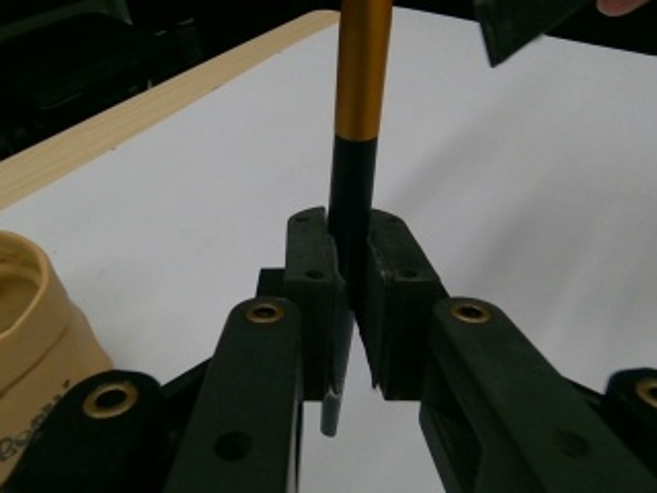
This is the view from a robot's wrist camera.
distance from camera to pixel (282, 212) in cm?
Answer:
29.1 cm
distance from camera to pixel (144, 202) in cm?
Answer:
30.2 cm
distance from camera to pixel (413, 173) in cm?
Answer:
31.7 cm
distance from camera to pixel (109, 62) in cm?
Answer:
101.4 cm
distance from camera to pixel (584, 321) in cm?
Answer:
22.9 cm
